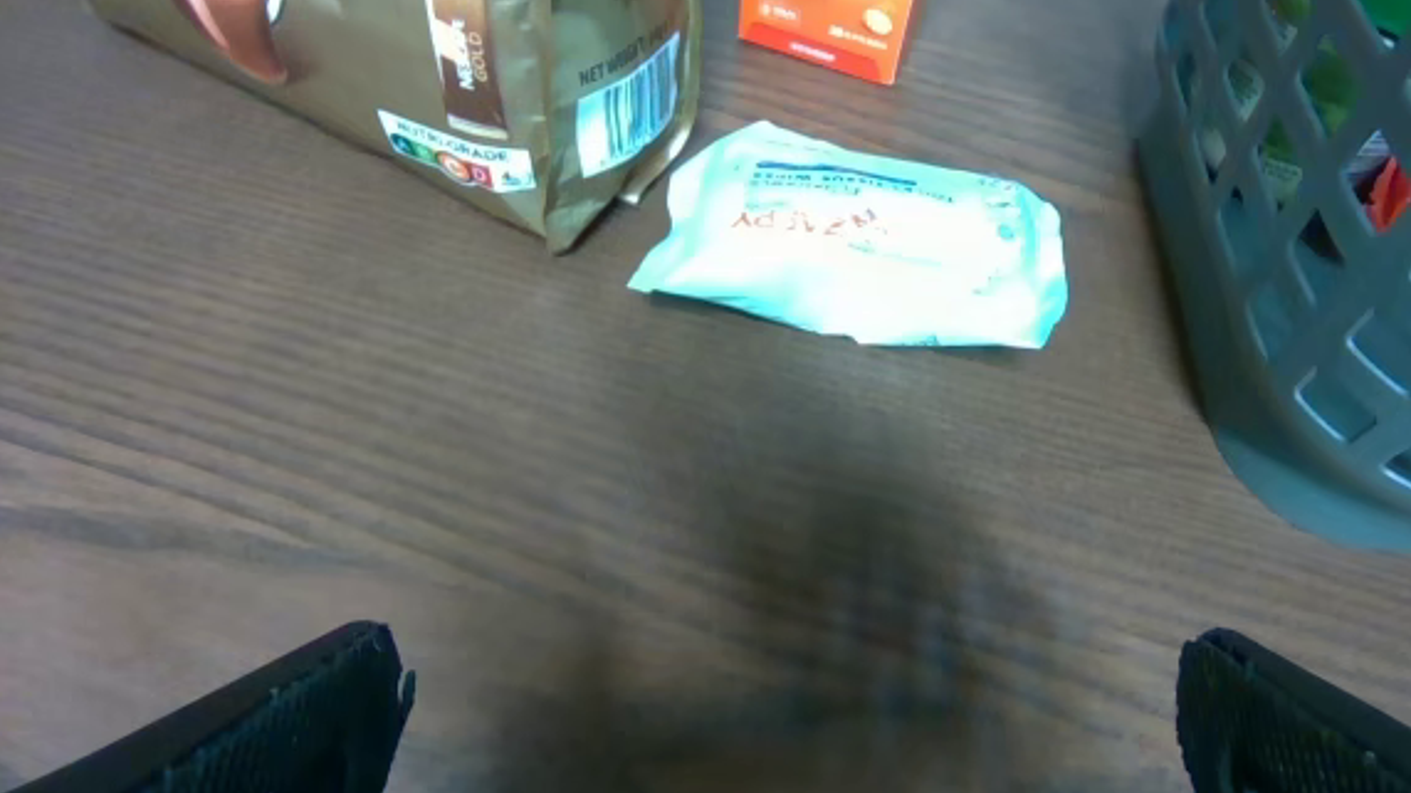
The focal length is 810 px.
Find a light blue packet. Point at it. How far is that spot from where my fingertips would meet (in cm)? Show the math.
Where the fingertips would meet: at (781, 671), depth ≈ 9.5 cm
Light blue packet: at (885, 250), depth ≈ 23.5 cm
Forward = object depth − fingertip depth = 23.5 − 9.5 = 14.0 cm
Right of the fingertips ≈ 2.9 cm
Down from the fingertips ≈ -7.4 cm
Straight-line distance = √(forward² + right² + down²) = √(14.0² + 2.9² + (-7.4)²) = 16.1 cm
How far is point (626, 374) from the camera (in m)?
0.235
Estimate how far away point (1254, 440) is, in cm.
23.0
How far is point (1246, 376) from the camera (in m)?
0.224
